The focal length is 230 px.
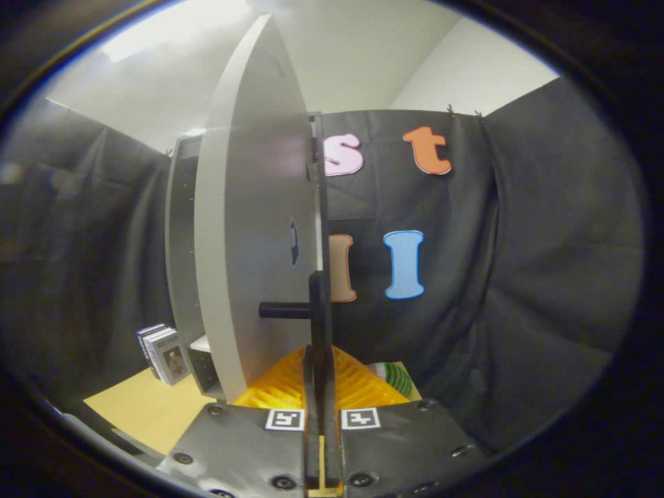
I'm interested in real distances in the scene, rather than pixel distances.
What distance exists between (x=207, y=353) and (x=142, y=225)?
2.661 feet

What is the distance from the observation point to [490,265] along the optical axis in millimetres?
806

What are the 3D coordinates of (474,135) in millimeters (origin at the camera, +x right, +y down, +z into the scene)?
(657, -599, 759)

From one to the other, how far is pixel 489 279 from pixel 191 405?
51.14 inches

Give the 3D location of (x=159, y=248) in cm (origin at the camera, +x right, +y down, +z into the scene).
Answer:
(-88.9, -1.3, 92.8)

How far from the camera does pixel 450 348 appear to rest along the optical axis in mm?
881

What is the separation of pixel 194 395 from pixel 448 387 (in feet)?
3.98

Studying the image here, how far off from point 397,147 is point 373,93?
148.8cm

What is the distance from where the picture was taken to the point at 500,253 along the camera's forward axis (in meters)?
0.76

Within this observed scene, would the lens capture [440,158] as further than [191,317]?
Yes

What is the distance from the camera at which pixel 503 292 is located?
28.41 inches

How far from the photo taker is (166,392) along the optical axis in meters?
0.50

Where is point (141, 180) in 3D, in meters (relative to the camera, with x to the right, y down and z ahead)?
(-0.964, -0.424, 0.801)

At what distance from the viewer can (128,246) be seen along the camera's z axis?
73.5 cm

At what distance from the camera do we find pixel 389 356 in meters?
0.92

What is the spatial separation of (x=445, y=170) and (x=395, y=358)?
0.98 m

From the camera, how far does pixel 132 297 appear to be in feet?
2.35

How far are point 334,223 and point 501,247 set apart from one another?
72.4cm

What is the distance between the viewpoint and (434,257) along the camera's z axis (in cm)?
85.6

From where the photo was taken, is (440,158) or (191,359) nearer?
(191,359)

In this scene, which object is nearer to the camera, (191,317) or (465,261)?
(191,317)
